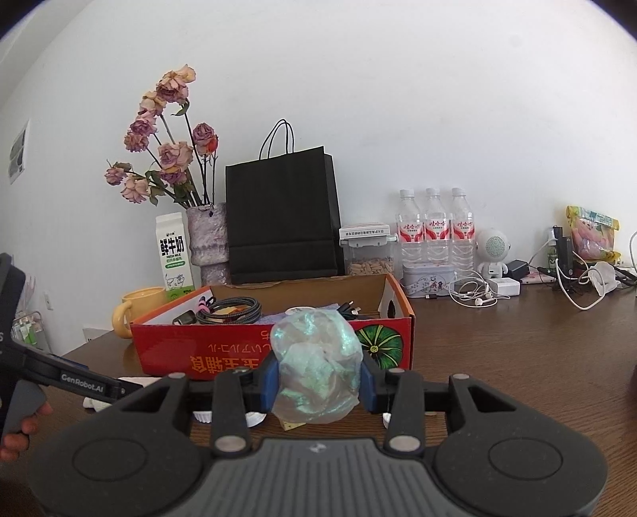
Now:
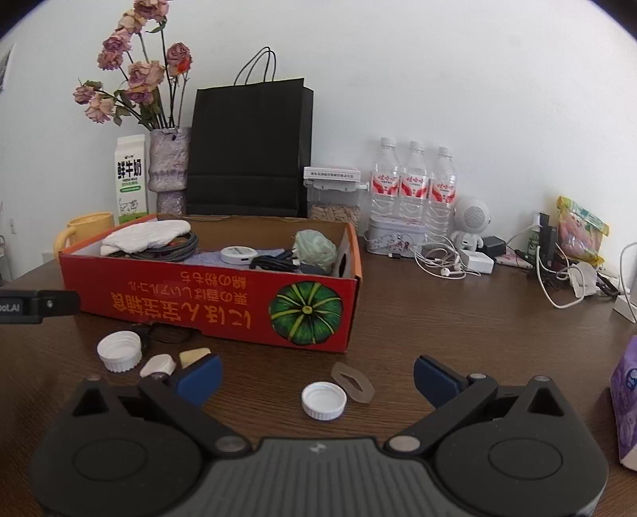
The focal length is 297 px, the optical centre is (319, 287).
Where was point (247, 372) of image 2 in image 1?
hidden
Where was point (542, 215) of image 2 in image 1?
[555, 229]
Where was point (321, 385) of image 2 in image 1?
hidden
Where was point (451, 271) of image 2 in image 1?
[483, 300]
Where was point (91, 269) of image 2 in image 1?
[168, 336]
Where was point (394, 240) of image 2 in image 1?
[428, 283]
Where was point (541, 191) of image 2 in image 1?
[550, 206]
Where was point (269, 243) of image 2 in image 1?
[323, 301]
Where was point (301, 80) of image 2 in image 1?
[321, 148]
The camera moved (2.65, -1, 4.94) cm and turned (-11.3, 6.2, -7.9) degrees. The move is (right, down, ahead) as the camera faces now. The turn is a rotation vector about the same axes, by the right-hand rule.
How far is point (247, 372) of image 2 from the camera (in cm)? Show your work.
Same point in image 1: hidden, so can't triangulate
Depth: about 22.3 cm
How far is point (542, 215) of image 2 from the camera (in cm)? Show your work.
Same point in image 1: (555, 229)
Lens distortion: too large to triangulate
Depth: about 54.5 cm
